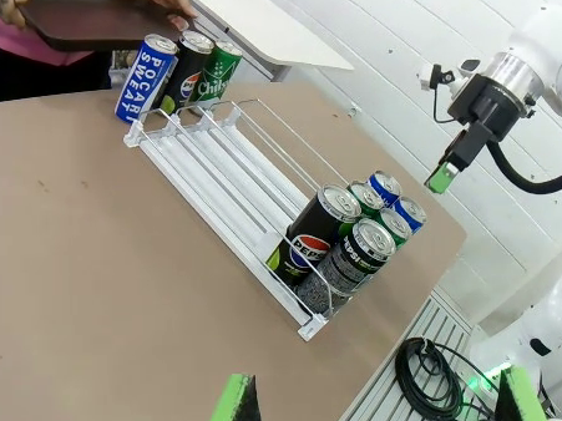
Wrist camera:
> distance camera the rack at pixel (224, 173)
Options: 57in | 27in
27in
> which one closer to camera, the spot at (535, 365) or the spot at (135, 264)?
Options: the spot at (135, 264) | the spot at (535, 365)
the spot at (135, 264)
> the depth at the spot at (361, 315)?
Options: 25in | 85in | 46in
25in
